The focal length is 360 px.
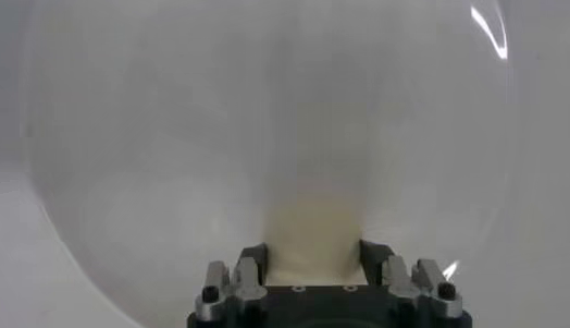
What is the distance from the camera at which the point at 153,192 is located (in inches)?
8.61

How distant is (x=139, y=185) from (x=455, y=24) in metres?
0.233

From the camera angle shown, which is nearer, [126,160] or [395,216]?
[126,160]

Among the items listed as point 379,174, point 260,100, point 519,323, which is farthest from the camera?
point 519,323

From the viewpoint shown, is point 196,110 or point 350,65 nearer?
point 196,110

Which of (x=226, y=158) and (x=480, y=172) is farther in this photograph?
(x=480, y=172)

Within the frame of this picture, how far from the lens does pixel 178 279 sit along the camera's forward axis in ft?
0.738

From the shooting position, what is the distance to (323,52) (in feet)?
0.780

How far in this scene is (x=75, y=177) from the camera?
0.199 m

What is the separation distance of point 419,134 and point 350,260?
104 millimetres

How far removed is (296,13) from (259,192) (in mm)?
117

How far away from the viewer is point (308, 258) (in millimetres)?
240

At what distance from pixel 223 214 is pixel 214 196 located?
0.013 meters

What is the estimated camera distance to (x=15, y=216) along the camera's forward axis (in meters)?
0.211

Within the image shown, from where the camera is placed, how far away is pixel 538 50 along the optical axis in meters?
0.283

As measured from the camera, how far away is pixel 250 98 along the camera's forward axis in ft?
0.753

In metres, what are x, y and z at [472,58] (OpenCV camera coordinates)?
(0.133, -0.075, 0.248)

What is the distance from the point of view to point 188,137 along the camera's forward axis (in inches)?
8.71

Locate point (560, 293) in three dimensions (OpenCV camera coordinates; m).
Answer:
(0.264, 0.124, 0.327)

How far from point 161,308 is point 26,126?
12.4 cm

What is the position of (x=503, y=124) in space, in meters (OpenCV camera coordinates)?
(0.162, -0.029, 0.259)

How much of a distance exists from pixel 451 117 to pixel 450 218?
0.077 meters

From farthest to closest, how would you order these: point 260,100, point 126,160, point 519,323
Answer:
point 519,323, point 260,100, point 126,160
